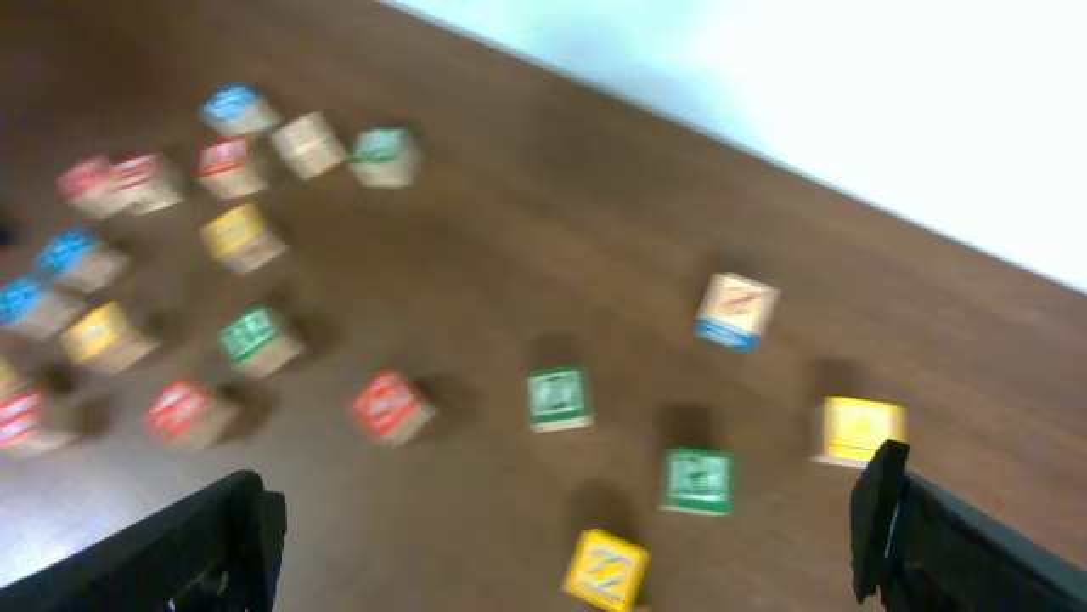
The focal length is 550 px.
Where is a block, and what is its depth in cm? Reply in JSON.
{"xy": [737, 305], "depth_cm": 31.4}
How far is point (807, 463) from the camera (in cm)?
30.6
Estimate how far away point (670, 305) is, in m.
0.35
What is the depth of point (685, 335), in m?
0.34
